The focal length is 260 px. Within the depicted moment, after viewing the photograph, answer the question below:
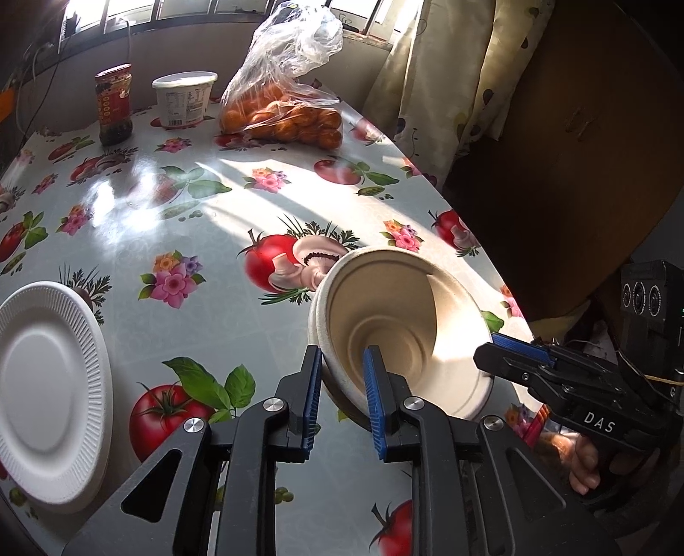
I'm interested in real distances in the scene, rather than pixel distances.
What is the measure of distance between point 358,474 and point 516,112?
1103 mm

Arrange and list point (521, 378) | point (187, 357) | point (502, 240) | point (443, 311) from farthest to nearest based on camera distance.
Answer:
1. point (502, 240)
2. point (443, 311)
3. point (187, 357)
4. point (521, 378)

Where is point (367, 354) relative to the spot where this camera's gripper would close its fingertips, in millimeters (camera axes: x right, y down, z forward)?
(12, -5, -17)

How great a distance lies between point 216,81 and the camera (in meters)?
0.443

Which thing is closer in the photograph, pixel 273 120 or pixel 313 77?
pixel 273 120

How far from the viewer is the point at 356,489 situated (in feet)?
0.453

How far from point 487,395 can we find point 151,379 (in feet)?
0.733

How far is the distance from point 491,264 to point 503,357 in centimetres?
22.4

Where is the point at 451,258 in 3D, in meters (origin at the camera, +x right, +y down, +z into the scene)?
(0.140, -0.035, 0.308)

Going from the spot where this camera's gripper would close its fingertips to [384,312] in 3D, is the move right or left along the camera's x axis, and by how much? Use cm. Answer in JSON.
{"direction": "right", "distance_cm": 3.3}

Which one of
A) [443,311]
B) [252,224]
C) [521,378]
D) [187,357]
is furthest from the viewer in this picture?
[252,224]

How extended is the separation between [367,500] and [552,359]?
168 millimetres

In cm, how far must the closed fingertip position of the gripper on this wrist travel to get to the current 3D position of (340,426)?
7.0

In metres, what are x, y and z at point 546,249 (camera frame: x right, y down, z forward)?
(0.736, -0.134, 0.720)

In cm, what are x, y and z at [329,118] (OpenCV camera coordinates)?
(-1.6, -26.3, 35.0)

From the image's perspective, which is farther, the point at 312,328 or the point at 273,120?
the point at 273,120

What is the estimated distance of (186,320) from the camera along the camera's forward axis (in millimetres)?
171

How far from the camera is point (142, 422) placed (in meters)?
0.119

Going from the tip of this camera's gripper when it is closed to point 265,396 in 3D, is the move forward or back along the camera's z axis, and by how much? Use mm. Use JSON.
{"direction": "forward", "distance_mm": 30}

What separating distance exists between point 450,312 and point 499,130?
93.7 cm

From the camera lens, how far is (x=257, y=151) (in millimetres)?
328

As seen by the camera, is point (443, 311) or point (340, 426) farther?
point (443, 311)

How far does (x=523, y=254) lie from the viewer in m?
0.801

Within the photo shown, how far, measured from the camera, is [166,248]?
198 mm

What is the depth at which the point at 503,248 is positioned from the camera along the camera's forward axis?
85.8 centimetres

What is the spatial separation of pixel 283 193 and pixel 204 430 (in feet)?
0.883

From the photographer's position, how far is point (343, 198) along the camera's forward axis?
312 millimetres
